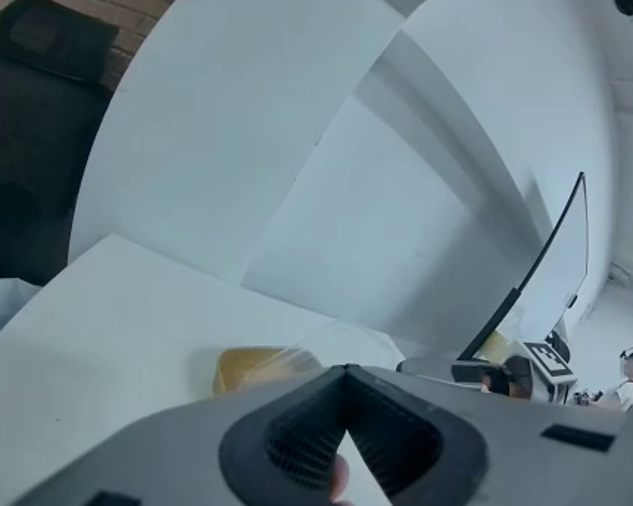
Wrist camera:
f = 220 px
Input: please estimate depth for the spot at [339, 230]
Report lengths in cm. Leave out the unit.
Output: 68.4
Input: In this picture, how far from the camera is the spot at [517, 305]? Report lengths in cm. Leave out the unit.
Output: 62.7
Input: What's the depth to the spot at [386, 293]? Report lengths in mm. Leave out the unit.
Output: 831
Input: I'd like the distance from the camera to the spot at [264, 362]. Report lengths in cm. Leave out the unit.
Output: 29.2
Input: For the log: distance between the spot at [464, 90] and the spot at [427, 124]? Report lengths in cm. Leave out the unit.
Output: 17.2
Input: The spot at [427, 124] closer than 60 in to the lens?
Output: yes
